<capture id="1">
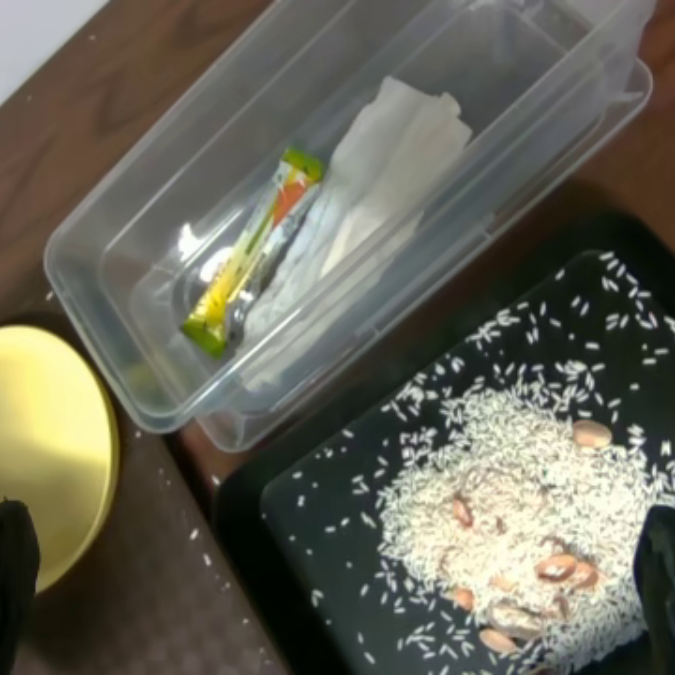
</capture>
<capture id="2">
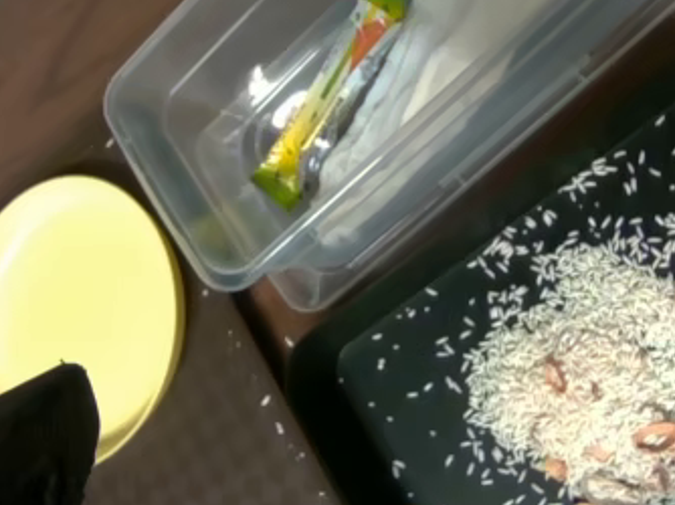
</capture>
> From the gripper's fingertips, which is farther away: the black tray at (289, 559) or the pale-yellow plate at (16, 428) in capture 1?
the pale-yellow plate
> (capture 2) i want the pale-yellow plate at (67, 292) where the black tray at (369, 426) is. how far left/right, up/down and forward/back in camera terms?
207 mm to the right / 60 mm down / 82 mm back
